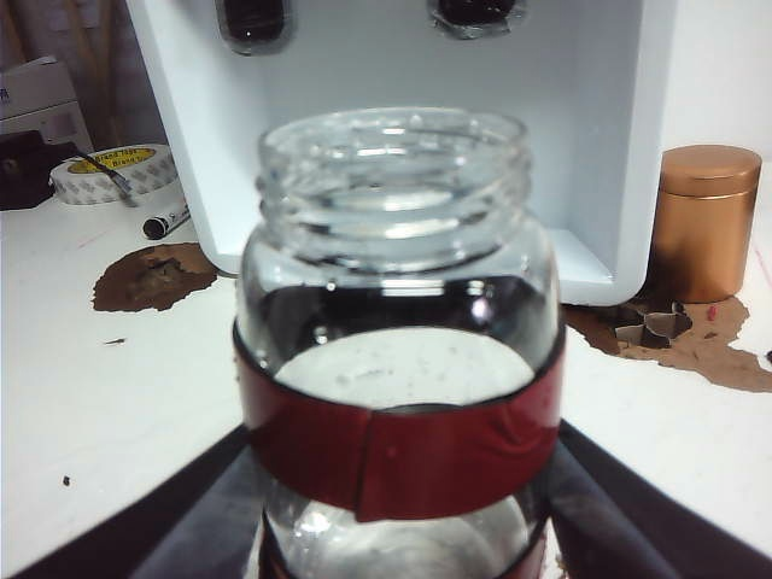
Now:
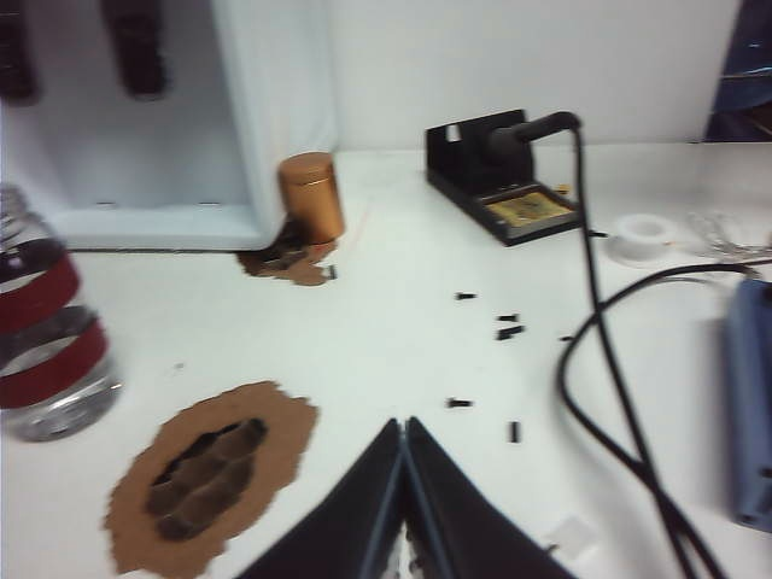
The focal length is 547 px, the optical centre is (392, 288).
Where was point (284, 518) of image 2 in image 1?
out of view
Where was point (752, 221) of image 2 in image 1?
out of view
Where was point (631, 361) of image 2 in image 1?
out of view
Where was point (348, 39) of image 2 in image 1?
out of view
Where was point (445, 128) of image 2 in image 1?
out of view
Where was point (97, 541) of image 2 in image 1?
out of view
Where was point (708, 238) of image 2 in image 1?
out of view
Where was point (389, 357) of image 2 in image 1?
out of view
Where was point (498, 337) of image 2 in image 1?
out of view
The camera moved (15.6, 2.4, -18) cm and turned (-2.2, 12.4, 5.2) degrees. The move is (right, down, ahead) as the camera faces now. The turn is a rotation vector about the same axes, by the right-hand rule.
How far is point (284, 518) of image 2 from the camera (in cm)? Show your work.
In image 1: out of view, so can't triangulate
Depth by eye ≈ 25.9 cm
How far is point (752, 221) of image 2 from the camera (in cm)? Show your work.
In image 1: out of view, so can't triangulate
Depth by eye ≈ 48.5 cm
